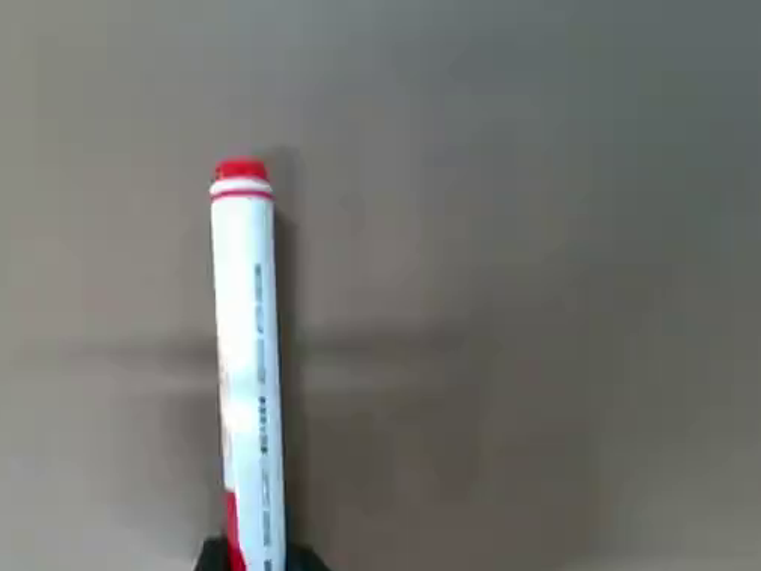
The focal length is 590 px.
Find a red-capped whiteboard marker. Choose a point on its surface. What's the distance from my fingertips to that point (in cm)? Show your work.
Where the fingertips would meet: at (269, 567), depth ≈ 15.6 cm
Red-capped whiteboard marker: at (244, 277), depth ≈ 13.7 cm
Forward = object depth - fingertip depth = 13.7 - 15.6 = -1.9 cm
Right of the fingertips ≈ -0.5 cm
Down from the fingertips ≈ -7.5 cm
Distance = sqrt(forward^2 + right^2 + down^2) = sqrt((-1.9)^2 + (-0.5)^2 + (-7.5)^2) = 7.8 cm
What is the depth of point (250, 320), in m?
0.14
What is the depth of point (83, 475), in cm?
16.9
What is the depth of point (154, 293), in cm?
16.7
